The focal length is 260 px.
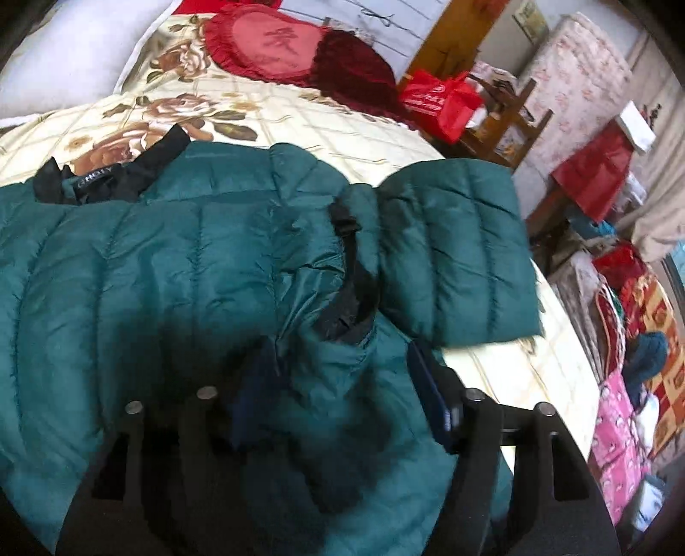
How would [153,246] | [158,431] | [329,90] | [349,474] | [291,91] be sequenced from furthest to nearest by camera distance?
1. [329,90]
2. [291,91]
3. [153,246]
4. [349,474]
5. [158,431]

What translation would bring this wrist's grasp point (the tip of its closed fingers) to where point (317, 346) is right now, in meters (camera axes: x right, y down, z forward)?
(-0.011, 0.002, 0.012)

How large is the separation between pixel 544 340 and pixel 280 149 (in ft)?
1.444

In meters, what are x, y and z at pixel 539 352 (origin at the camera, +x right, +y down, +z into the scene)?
(0.279, 0.102, 0.282)

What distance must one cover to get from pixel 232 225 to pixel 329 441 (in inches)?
5.85

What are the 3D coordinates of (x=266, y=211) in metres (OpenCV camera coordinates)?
(-0.055, -0.051, 0.190)

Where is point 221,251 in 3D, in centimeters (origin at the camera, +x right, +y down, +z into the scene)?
(-7.5, -1.8, 15.7)

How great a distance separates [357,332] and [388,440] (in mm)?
67

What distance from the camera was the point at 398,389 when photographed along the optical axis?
15.1cm

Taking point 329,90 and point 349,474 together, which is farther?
point 329,90

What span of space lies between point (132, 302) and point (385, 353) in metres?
0.153

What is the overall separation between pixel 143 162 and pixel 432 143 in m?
1.062

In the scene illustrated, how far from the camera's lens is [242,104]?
361 millimetres

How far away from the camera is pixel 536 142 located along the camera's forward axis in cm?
96.1

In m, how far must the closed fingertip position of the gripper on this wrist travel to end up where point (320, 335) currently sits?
0.020

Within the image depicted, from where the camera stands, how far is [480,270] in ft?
0.587

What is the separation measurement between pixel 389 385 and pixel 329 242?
111mm

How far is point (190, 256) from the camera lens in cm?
14.4

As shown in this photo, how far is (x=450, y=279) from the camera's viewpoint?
180 mm

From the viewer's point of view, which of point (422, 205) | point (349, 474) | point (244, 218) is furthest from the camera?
point (422, 205)

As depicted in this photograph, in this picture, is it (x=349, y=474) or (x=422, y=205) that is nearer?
(x=349, y=474)

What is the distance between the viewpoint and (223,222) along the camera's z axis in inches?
6.65

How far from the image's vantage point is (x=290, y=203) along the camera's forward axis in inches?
8.02

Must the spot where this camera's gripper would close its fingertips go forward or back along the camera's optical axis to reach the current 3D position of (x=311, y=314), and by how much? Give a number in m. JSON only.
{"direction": "forward", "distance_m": 0.028}

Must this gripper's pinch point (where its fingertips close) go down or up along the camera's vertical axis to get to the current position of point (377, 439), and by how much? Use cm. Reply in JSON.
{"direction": "down", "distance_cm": 5.3}

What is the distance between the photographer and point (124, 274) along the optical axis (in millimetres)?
110
